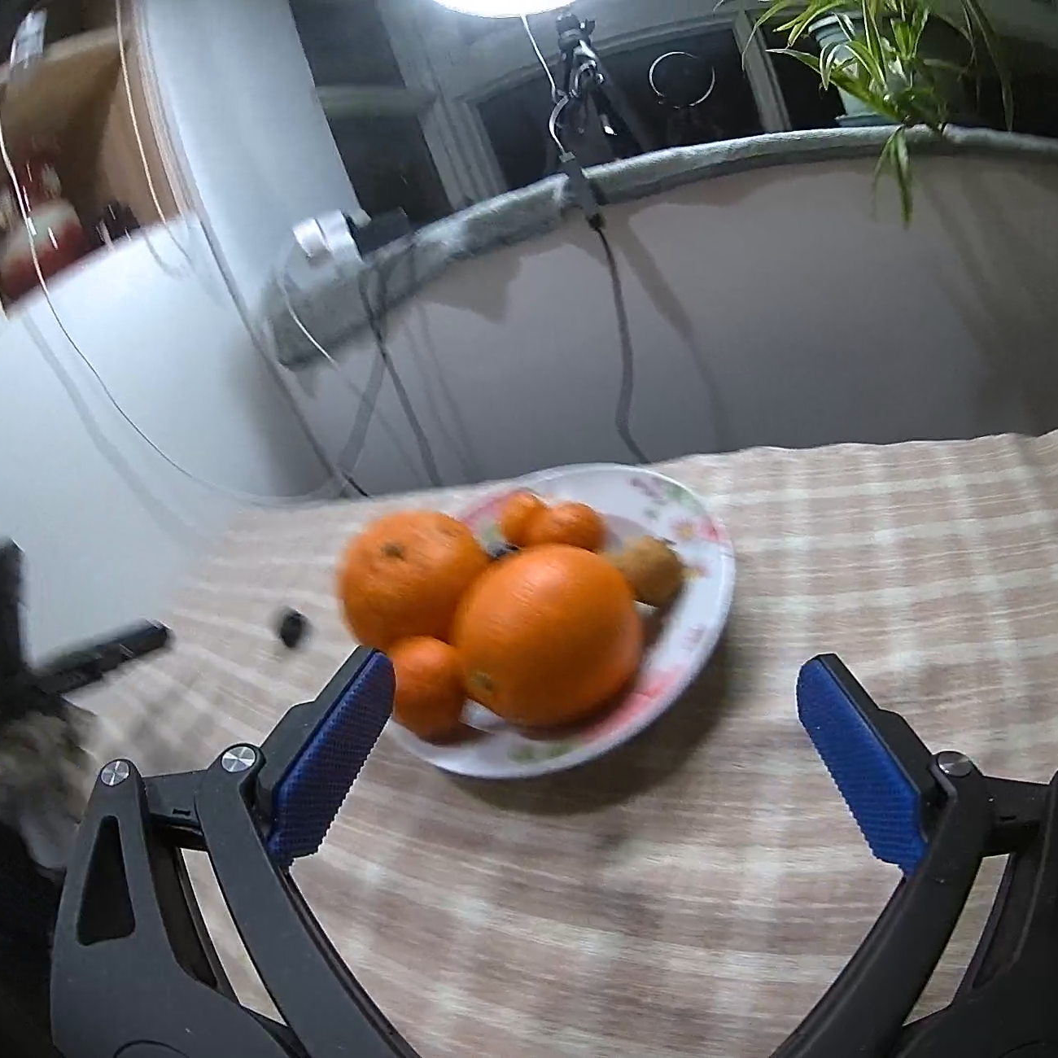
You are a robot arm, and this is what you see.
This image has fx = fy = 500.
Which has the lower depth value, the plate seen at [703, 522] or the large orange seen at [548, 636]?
the large orange

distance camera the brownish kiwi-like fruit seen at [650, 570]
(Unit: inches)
8.3in

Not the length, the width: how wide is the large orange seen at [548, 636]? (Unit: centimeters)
6.9cm

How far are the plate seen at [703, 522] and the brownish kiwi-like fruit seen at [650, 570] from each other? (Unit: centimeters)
3.9cm

